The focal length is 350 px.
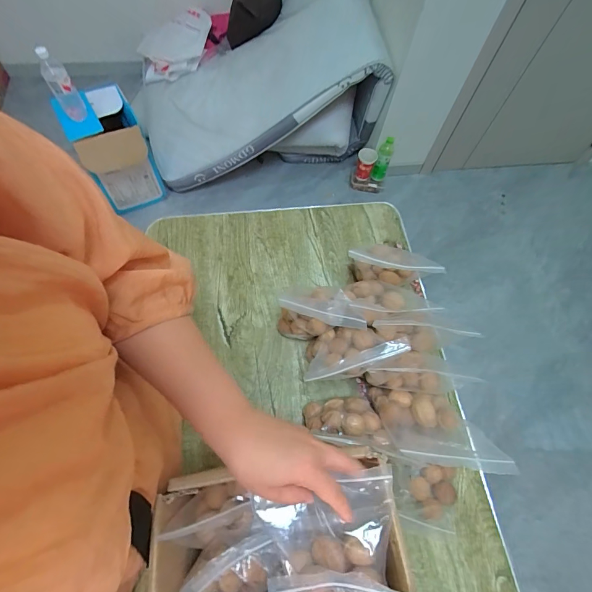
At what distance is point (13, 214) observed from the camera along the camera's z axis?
0.679 feet

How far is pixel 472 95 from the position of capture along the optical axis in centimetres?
132.9

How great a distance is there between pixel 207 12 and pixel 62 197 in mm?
1526

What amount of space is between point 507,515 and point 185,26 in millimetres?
2044

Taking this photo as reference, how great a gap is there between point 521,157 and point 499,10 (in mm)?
642

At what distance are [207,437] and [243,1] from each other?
1467mm

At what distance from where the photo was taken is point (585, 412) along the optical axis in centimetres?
123.0

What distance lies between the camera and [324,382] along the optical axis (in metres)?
0.61

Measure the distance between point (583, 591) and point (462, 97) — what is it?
1.65 metres

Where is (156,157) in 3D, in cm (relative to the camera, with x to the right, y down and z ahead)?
(-60.0, -59.5, 149.9)

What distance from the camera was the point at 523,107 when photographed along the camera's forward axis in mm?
1393

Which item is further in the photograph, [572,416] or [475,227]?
[475,227]

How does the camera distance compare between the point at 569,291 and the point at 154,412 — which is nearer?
the point at 154,412

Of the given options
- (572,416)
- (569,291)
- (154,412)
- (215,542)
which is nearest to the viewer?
(154,412)

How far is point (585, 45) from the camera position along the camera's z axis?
1.18m

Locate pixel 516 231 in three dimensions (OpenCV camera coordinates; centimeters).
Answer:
(94.1, -27.6, 149.3)

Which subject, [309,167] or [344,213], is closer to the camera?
[344,213]

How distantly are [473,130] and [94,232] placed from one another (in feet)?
5.29

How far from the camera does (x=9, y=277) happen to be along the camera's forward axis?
184 millimetres

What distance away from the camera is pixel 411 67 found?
45.62 inches

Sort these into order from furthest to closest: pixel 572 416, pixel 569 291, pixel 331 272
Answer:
pixel 569 291 → pixel 572 416 → pixel 331 272

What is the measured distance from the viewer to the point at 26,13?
1203 mm

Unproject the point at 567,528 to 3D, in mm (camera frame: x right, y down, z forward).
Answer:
(833, 712, 1073)
